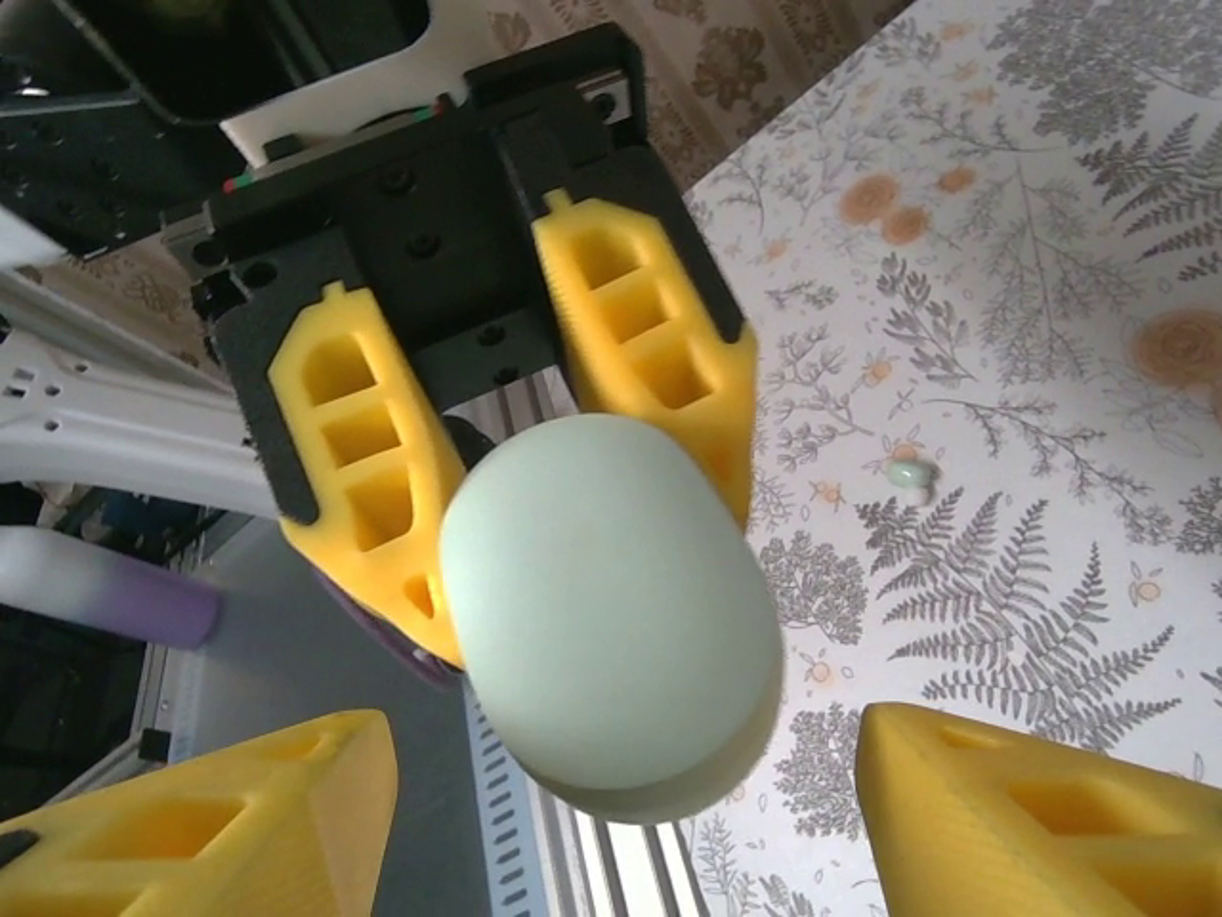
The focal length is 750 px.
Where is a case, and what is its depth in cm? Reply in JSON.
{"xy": [611, 612], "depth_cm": 9.3}
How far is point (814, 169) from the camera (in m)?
0.535
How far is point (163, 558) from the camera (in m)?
0.932
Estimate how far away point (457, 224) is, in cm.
14.3
